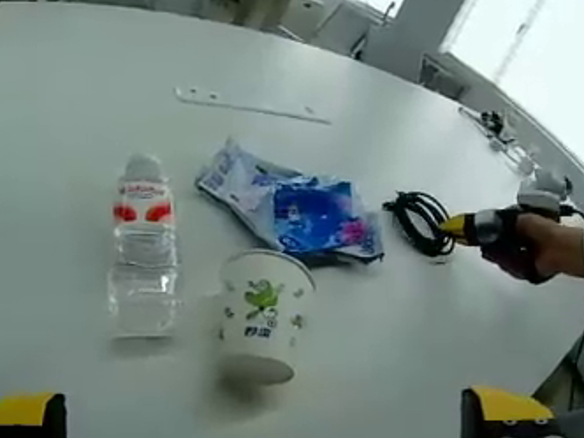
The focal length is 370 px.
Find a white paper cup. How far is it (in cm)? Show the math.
Location: (262, 319)
Edge pixels: (222, 311), (301, 327)
Apparent size = sqrt((301 - 222)^2 + (327 - 311)^2) = 81 px
Physical size ≈ 5.4 cm
Distance from the camera = focal length * physical size / apparent size = 370 * 5.4 / 81 = 24.7 cm
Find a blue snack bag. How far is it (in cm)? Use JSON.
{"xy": [291, 204], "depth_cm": 36.9}
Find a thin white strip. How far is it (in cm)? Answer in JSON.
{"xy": [254, 102], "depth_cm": 60.8}
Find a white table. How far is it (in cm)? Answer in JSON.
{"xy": [9, 115], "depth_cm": 36.9}
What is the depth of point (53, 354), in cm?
21.4
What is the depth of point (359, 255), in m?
0.377
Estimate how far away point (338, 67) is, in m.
1.065
